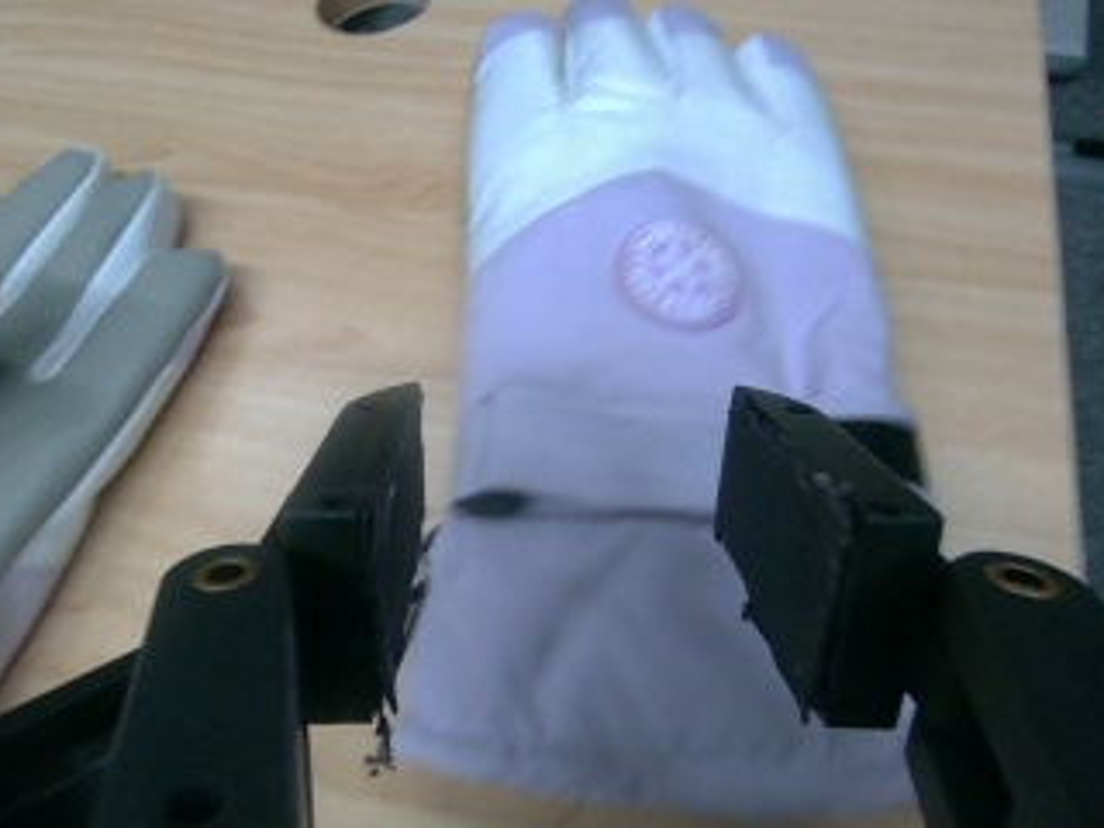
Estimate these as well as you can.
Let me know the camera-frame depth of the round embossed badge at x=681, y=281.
6.9 in
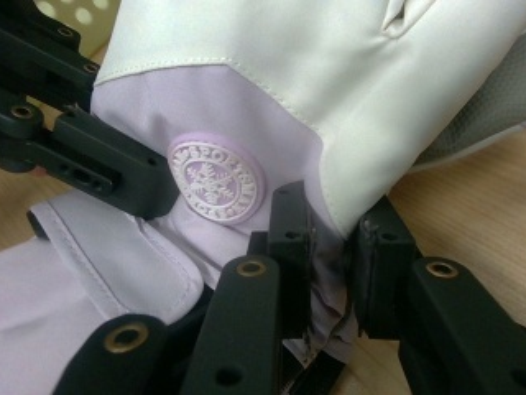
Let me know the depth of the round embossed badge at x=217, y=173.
3.6 in
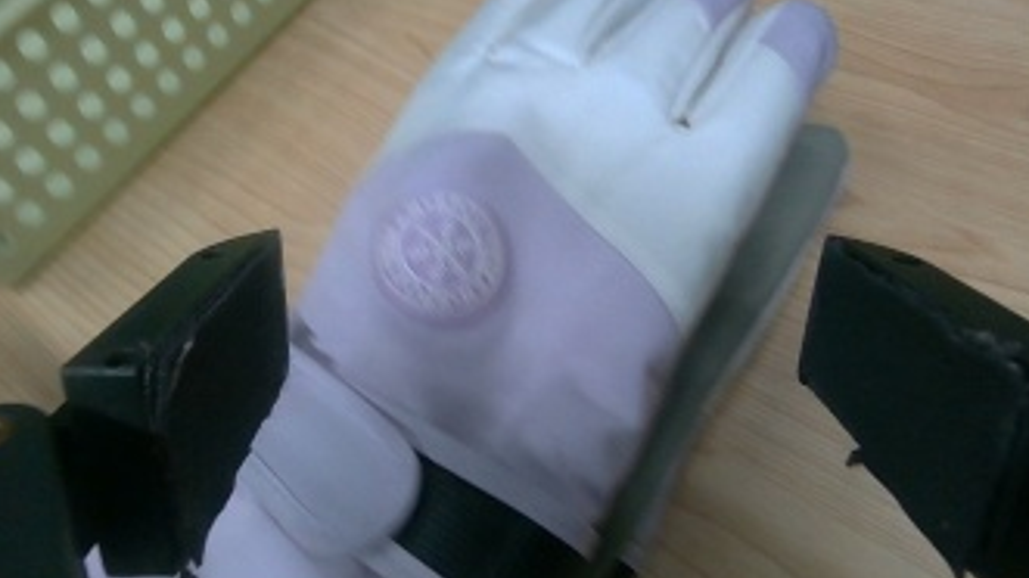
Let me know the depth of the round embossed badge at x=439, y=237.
5.7 in
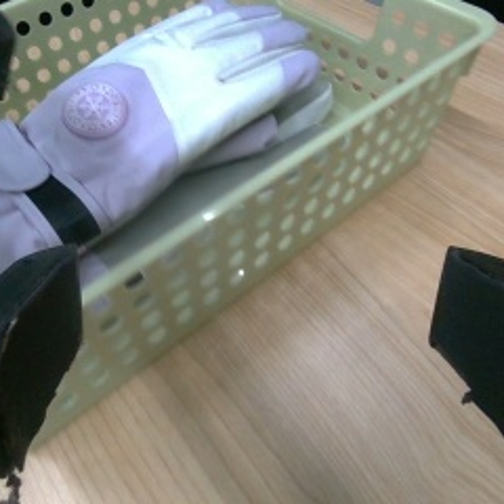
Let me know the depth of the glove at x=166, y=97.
8.6 in
